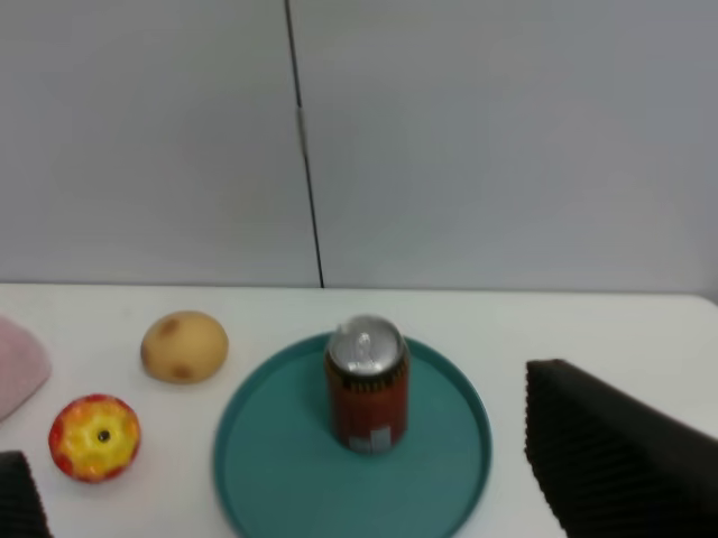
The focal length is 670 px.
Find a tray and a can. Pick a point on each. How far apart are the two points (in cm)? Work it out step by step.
Tray: at (287, 481), depth ≈ 50.7 cm
Can: at (367, 352), depth ≈ 45.7 cm
Offset in the image plane ≈ 11.7 cm
Depth offset = 50.7 - 45.7 = 5.0 cm
Total distance = sqrt(offset in the image plane^2 + depth offset^2) = sqrt(11.7^2 + 5.0^2) = 12.7 cm
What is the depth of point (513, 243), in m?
0.60
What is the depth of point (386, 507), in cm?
48.7
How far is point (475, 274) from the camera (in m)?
0.63
